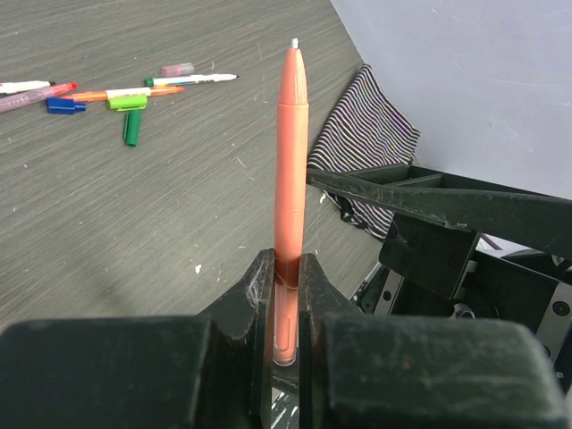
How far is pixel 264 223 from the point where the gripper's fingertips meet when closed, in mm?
328

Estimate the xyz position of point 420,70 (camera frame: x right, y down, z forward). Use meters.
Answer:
(0.260, -0.284, 0.676)

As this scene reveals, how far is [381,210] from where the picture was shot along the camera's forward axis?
2.026 ft

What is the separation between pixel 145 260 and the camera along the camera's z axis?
375 mm

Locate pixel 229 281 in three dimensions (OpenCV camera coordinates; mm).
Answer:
(-70, 80, 429)

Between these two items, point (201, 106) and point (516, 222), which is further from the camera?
point (201, 106)

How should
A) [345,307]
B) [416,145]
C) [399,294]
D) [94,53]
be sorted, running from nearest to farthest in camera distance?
[345,307] → [399,294] → [94,53] → [416,145]

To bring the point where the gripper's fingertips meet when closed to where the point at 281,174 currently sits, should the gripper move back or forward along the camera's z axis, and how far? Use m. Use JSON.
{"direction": "back", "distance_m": 0.025}

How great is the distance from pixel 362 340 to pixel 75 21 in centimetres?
47.4

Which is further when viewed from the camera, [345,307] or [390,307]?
[390,307]

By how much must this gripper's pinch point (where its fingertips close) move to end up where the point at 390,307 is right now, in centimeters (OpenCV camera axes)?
(6.4, 3.7, 5.9)

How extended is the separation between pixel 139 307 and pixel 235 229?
0.474 feet

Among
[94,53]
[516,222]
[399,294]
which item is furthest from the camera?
[94,53]

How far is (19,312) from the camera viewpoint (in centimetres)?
30.4

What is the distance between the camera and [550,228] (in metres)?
0.13

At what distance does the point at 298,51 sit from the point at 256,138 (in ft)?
1.29

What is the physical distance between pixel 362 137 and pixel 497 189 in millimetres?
478

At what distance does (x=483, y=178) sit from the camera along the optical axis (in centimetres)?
72.6

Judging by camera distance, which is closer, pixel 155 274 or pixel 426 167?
pixel 155 274

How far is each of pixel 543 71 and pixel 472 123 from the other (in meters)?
0.14

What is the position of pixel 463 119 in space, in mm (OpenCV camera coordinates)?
(346, -189, 680)

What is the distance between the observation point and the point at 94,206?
0.35m

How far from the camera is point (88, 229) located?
0.35 meters

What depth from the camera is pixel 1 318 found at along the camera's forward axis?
0.972 ft

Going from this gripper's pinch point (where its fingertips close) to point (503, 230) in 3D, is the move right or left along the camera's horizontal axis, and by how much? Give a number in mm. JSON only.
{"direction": "right", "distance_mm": 89}

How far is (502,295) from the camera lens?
17.1cm

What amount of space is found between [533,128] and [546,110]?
0.120 ft
